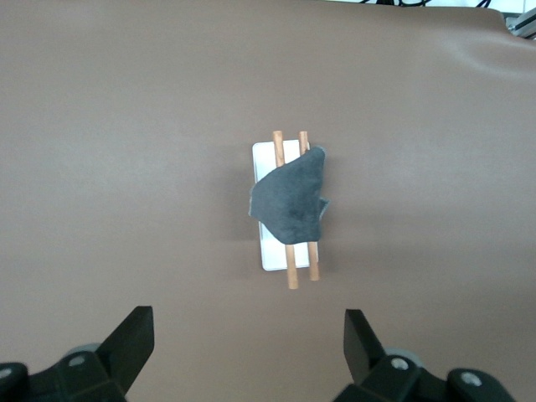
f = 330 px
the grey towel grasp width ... 11 centimeters.
